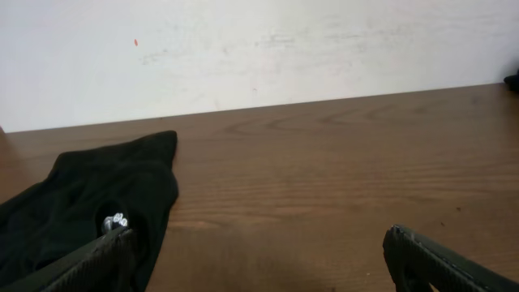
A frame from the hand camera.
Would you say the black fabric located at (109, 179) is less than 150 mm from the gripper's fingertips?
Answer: No.
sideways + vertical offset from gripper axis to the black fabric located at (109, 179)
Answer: Left by 212 mm / down by 129 mm.
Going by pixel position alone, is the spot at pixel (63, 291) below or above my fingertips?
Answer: Below.
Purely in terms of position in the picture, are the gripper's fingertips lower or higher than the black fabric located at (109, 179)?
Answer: Lower.
